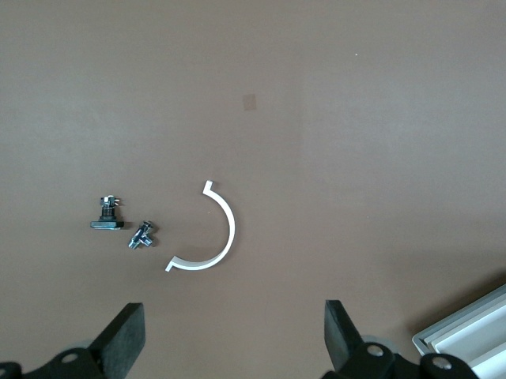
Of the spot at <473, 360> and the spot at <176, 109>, the spot at <473, 360> is higher.
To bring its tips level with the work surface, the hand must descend 43.7 centimetres.
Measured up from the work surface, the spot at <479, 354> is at 10.0 centimetres.
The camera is 59.3 centimetres above the work surface.
